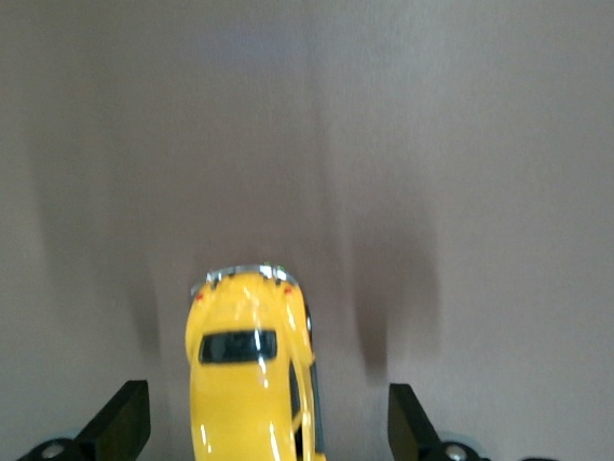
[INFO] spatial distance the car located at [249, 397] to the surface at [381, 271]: 6.6 cm
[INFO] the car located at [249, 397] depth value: 13.1 cm
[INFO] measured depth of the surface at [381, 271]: 16.0 cm
